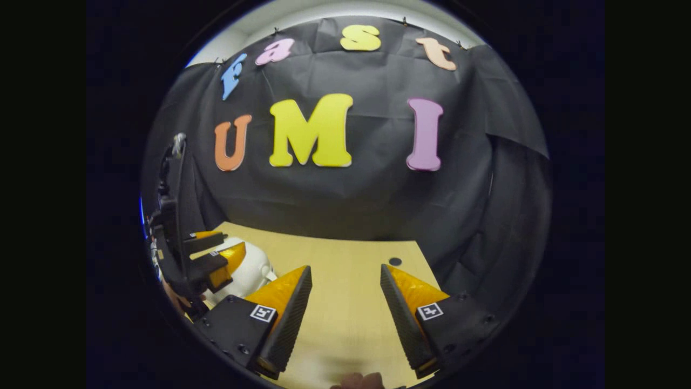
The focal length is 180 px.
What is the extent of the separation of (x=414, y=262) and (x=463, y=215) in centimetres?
39.1

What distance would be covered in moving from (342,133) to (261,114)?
16.20 inches

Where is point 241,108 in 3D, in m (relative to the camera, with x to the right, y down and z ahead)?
(-0.537, -0.512, 0.616)

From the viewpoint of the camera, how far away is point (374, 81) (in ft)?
1.709

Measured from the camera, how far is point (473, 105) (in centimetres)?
53.0

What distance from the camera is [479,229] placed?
0.775 m

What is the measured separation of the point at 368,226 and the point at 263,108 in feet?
2.612

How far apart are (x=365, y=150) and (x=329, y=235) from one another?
467mm

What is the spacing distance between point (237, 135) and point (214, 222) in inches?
26.59

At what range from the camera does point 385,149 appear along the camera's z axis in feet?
1.945

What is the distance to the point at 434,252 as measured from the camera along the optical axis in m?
0.817

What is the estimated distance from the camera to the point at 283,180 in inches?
26.73

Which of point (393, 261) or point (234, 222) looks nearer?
point (393, 261)

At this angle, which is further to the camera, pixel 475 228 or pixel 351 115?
pixel 475 228

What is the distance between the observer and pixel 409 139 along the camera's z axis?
0.571 meters

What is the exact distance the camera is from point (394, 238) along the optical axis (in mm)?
777

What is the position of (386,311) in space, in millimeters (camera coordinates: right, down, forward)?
(118, 387, 390)

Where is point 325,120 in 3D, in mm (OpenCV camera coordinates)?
(-84, -338, 588)

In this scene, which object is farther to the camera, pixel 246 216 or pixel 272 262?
pixel 246 216

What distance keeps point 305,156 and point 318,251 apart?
447 millimetres

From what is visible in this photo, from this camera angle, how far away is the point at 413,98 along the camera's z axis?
0.522m
